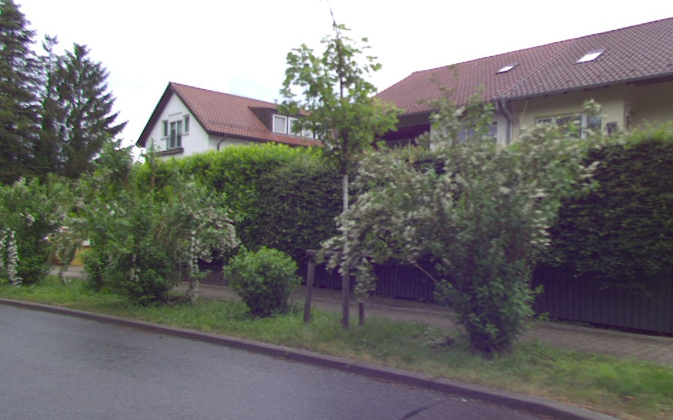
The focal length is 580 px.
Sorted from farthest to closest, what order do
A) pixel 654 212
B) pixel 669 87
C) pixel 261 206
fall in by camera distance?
1. pixel 669 87
2. pixel 261 206
3. pixel 654 212

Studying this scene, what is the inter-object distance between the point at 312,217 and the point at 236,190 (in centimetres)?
302

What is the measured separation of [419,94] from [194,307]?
7393 mm

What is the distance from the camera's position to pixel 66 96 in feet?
140

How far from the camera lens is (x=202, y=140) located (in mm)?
36578

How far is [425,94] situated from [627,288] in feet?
14.5

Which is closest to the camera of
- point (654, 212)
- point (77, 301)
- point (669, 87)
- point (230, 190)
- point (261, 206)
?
point (654, 212)

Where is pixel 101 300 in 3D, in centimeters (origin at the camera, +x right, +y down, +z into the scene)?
(-475, 179, 1229)

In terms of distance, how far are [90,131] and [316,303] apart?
40598 mm

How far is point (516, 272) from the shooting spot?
5847 mm

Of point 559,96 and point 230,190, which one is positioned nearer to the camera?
point 230,190

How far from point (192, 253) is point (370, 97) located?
5.01 m

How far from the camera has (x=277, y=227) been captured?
12379mm

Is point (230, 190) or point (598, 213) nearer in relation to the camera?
point (598, 213)

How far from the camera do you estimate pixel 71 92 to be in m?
45.0

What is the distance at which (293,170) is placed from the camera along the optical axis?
12314 mm

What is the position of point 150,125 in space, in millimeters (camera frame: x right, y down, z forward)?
(-12630, -5653, 41337)

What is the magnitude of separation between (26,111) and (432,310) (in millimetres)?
40656

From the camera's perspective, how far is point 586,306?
25.1 ft

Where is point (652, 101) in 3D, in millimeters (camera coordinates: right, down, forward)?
(9931, -3331, 17385)

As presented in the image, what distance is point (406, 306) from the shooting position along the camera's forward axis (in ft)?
33.4

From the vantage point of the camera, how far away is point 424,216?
543cm

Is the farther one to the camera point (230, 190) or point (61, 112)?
point (61, 112)
